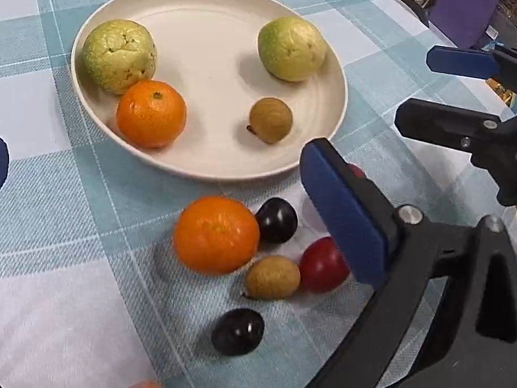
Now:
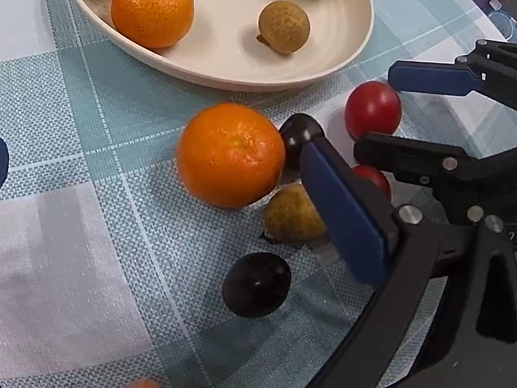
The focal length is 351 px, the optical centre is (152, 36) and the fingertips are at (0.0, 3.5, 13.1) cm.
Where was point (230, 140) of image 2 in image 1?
[212, 227]
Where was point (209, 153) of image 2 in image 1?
[197, 237]
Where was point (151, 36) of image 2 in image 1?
[150, 140]
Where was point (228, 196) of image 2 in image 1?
[214, 267]
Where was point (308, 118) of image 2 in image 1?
[281, 200]
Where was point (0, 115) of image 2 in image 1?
[28, 205]
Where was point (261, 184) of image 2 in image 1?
[239, 258]
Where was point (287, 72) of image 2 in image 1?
[268, 164]
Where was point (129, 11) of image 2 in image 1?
[131, 121]
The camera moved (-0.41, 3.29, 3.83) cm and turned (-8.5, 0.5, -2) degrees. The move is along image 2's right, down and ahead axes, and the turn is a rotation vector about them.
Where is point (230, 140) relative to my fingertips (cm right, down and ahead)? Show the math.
In image 1: (212, 227)
Lens distortion: too large to triangulate
Depth by eye: about 13.0 cm
Right of the camera: about 3.0 cm
Down from the camera: about 4.1 cm
From the fingertips = (right, down, depth) - fingertips = (3.0, 4.1, 13.0) - (0.0, 3.5, 13.1) = (3.0, 0.6, -0.1) cm
Would closing now pinch that exact spot? maybe
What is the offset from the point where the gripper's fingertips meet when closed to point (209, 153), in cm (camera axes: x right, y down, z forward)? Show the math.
In image 1: (197, 237)
Lens distortion: too large to triangulate
Depth by eye: about 13.0 cm
Right of the camera: about 2.2 cm
Down from the camera: about 4.6 cm
From the fingertips = (right, down, depth) - fingertips = (2.2, 4.6, 13.0) - (0.0, 3.5, 13.1) = (2.2, 1.1, -0.1) cm
Would closing now pinch that exact spot? maybe
